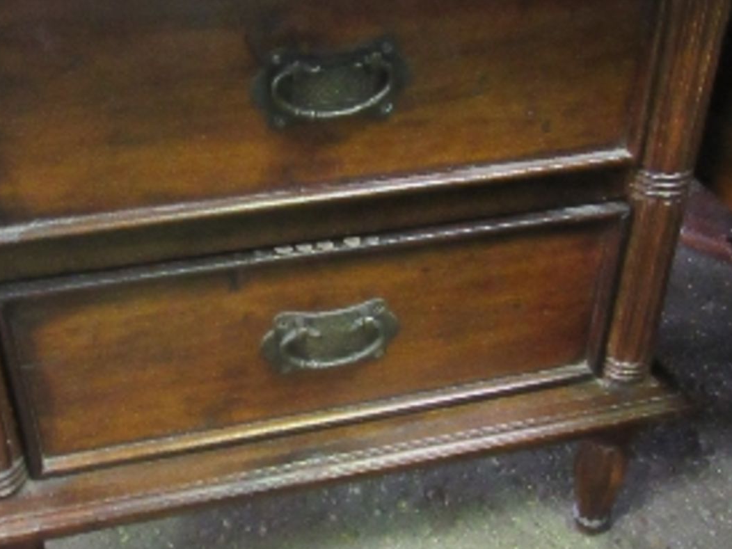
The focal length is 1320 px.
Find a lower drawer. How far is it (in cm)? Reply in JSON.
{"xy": [301, 337], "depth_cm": 93.4}
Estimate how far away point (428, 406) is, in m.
1.006
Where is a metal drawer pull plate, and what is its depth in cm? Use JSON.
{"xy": [330, 83], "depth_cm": 83.0}
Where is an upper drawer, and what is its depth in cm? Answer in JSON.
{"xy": [296, 85], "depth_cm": 82.3}
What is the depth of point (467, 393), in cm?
101.0
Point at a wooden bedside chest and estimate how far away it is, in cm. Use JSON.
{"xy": [272, 138], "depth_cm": 84.1}
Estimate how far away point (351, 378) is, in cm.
97.7
